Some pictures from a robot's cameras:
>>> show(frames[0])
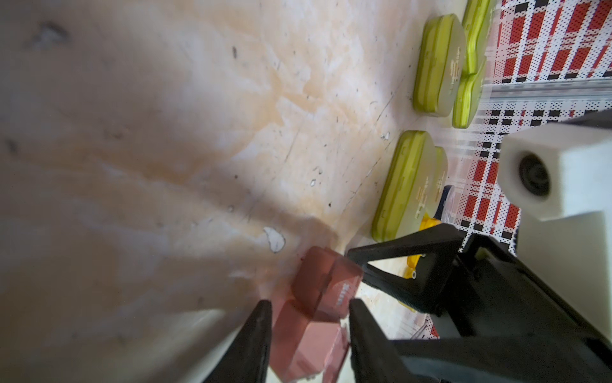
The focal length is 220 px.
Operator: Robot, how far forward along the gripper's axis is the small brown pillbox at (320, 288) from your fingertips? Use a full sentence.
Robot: Only counting the approach direction, the small brown pillbox at (320, 288) is forward of the fingertip plane by 1.1 cm.
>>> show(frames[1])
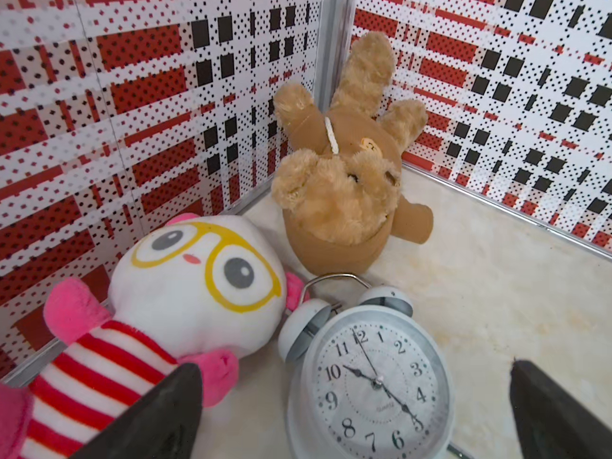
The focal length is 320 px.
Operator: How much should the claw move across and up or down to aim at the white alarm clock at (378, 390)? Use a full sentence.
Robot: In its own frame, the gripper should go toward the white alarm clock at (378, 390) by 1.7 cm right and 11.6 cm down.
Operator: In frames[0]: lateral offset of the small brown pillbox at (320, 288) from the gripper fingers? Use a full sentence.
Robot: To be in line with the small brown pillbox at (320, 288), the fingertips should slide 0.5 cm right.
